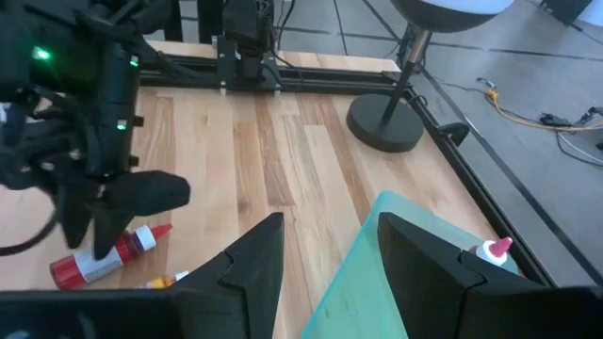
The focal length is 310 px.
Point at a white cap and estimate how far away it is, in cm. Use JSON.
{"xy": [143, 231], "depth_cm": 35.4}
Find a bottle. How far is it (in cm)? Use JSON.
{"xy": [76, 269], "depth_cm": 30.9}
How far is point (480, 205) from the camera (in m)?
0.517
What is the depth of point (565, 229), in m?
1.743
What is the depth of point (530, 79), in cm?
301.9
